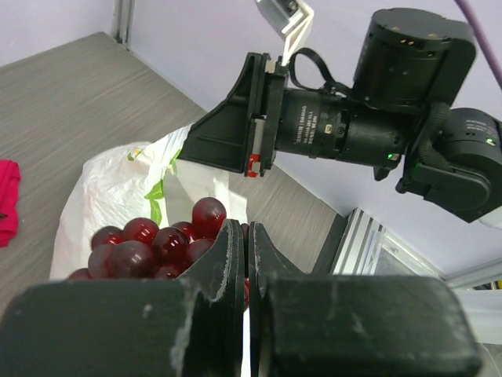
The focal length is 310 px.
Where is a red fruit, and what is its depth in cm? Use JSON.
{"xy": [208, 212], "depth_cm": 18.2}
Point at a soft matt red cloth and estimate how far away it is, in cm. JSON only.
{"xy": [9, 168], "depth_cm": 46.3}
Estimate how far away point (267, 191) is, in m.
0.667
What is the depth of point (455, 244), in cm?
69.8
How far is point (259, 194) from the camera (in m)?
0.658
